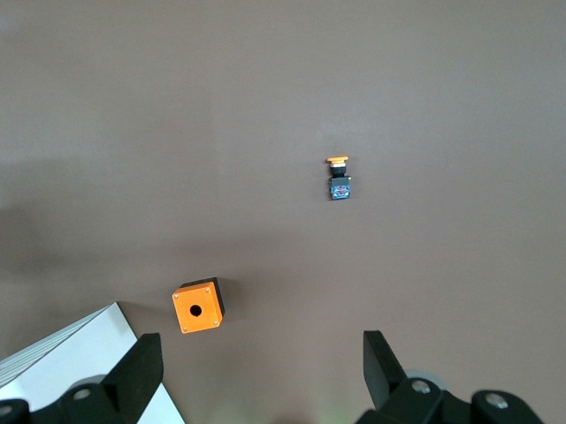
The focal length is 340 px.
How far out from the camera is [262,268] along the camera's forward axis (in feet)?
2.213

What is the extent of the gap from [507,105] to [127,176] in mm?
730

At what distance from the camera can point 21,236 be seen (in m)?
0.672

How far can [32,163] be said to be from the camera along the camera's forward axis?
655mm

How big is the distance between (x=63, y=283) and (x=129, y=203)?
0.217 meters

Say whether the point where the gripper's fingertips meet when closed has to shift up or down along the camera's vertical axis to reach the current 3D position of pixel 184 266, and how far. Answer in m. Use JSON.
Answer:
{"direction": "down", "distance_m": 0.045}

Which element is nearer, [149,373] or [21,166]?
[149,373]

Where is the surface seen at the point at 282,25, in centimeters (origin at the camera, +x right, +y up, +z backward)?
(-0.4, 34.4, -62.0)

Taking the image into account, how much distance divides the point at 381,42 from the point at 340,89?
0.112 meters

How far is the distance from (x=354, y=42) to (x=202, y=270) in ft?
1.701

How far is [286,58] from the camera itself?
0.627 metres

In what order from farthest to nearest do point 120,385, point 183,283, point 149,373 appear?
point 183,283, point 149,373, point 120,385

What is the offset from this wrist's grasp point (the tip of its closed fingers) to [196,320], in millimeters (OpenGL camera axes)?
(-150, -136, -460)

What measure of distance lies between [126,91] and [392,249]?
1.937 ft

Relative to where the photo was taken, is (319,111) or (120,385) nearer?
(120,385)

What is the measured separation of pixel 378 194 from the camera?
25.79 inches

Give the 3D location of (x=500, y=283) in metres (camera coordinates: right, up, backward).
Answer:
(0.427, -0.140, -0.673)

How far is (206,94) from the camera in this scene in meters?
0.637

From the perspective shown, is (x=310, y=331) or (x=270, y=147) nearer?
(x=270, y=147)

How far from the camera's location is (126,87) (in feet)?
2.091

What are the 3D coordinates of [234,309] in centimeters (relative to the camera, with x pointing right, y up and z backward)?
(-10.0, -19.3, -68.5)

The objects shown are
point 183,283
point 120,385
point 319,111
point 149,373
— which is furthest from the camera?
point 183,283

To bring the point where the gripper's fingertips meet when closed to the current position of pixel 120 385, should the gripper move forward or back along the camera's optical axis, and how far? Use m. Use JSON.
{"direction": "back", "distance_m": 0.050}

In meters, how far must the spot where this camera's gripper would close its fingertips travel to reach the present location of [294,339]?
0.563

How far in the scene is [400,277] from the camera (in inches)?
26.52

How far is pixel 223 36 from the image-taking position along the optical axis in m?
0.624

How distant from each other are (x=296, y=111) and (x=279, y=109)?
0.033 meters
